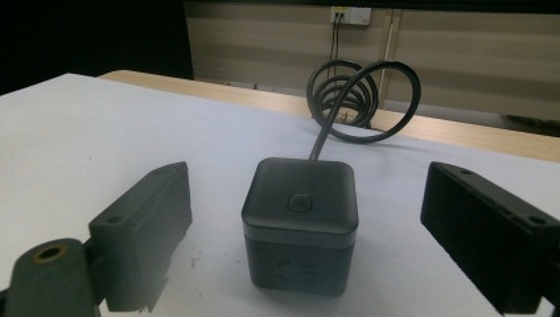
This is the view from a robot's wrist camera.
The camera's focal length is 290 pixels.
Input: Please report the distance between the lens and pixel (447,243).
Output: From the lens, pixel (447,243) is about 3.5 in away.
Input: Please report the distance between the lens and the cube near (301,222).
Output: From the lens, the cube near (301,222) is about 5.6 in away.
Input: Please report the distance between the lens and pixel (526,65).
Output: From the lens, pixel (526,65) is about 43.8 in away.
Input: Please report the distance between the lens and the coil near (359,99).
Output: From the lens, the coil near (359,99) is about 14.5 in away.
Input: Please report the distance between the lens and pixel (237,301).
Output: From the lens, pixel (237,301) is about 6.6 in away.
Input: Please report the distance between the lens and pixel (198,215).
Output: From the lens, pixel (198,215) is about 8.8 in away.
